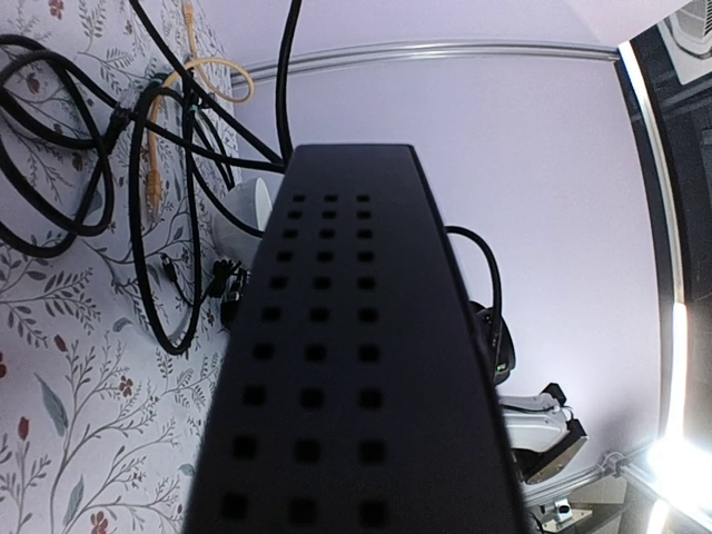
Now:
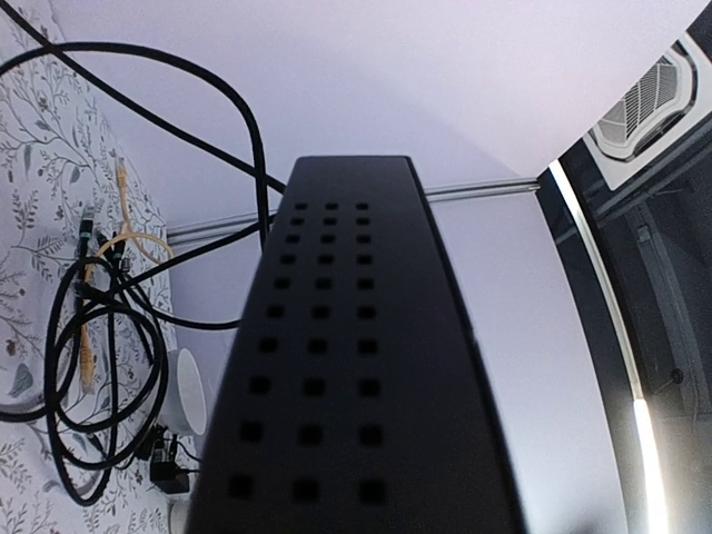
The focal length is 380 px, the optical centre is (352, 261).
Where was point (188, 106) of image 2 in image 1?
out of view
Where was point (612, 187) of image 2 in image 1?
[682, 81]
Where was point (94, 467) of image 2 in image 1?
[166, 304]
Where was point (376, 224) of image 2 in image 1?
on the gripper
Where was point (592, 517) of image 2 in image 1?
[628, 410]
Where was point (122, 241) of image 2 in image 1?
[193, 67]
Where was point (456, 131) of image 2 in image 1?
out of view
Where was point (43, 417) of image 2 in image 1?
[114, 244]
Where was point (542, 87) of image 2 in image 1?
out of view
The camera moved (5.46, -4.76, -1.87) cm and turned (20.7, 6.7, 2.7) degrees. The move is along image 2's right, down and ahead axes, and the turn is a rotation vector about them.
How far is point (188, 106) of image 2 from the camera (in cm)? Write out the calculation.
Same point in image 1: out of view, so can't triangulate
Estimated depth: about 45.8 cm
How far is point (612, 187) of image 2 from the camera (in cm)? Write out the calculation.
Same point in image 1: (682, 81)
Lens distortion: too large to triangulate
Estimated depth: about 177.2 cm
